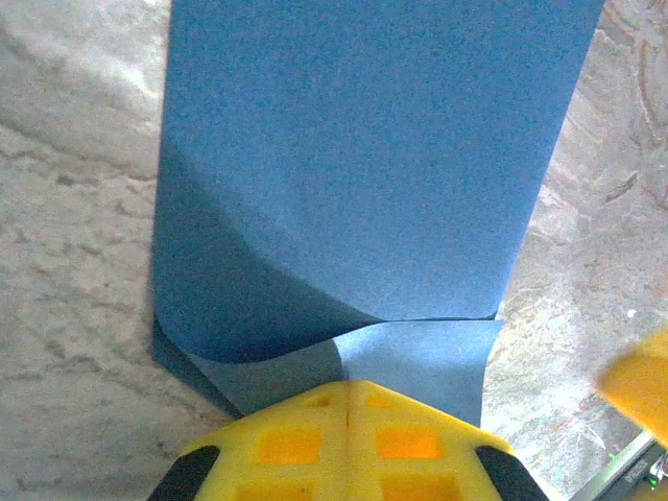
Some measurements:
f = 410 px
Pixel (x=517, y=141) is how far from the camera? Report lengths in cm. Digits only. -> 10.4
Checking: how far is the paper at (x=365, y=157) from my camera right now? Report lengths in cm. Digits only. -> 7.7
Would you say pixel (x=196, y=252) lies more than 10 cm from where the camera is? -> No.
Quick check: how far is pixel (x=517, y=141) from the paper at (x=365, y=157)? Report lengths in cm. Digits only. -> 4.9
